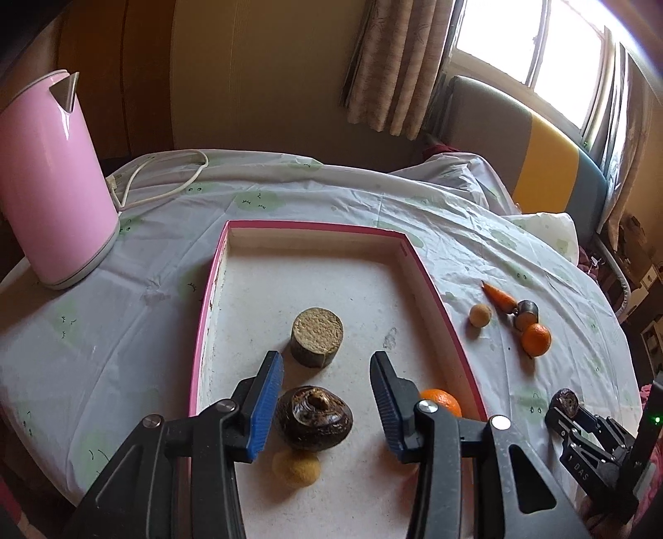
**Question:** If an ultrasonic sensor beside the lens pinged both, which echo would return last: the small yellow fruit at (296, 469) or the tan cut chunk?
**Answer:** the tan cut chunk

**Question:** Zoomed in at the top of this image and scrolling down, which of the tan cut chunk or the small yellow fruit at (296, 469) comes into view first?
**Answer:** the tan cut chunk

